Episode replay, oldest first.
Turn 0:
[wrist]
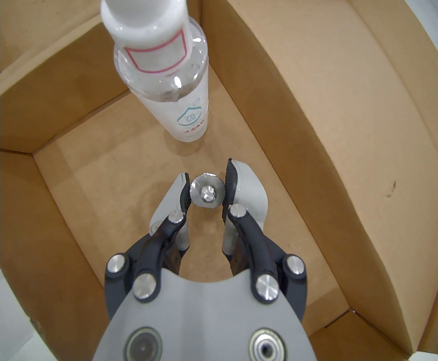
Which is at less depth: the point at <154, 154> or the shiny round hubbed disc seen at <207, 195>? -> shiny round hubbed disc seen at <207, 195>
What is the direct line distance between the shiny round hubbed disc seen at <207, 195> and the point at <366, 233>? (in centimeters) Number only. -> 10.2
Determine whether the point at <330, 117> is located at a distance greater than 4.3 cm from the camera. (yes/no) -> yes
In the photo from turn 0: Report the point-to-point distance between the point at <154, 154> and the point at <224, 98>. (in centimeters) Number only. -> 8.8
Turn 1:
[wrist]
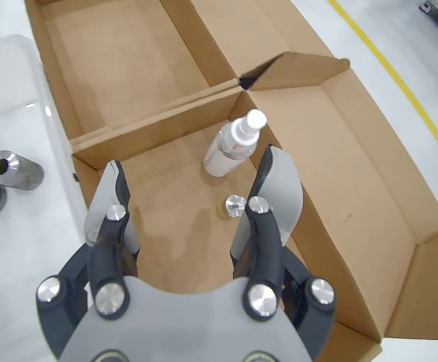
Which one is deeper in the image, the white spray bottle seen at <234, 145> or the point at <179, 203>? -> point at <179, 203>
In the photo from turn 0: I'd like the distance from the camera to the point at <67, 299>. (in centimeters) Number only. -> 11.6
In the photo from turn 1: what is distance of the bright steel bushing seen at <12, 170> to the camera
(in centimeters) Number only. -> 18.8
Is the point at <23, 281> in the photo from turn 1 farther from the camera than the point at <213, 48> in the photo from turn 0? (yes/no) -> yes
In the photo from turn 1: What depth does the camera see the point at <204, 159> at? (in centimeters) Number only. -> 27.2
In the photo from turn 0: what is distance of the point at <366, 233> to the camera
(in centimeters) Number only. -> 9.3
